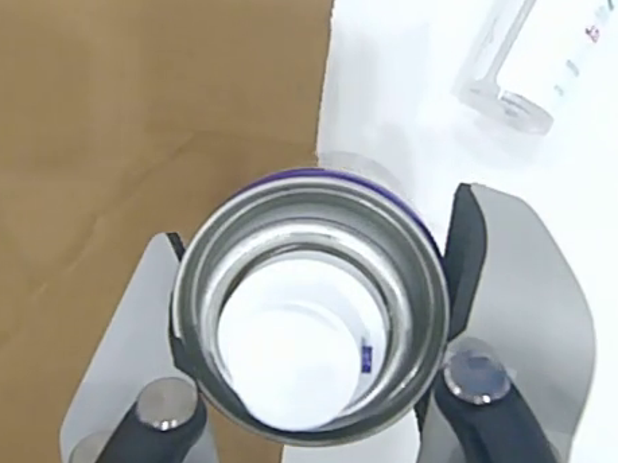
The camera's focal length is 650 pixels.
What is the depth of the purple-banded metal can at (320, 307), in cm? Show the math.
Physical size ≈ 4.2 cm
Edges: (170, 307), (447, 307)
Size in the image = 447 - 170 = 277 px
Distance from the camera = focal length · physical size / size in the image = 650 · 4.2 / 277 = 9.9 cm
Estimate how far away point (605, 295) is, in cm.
28.5
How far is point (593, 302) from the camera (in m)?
0.29
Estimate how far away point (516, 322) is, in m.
0.09
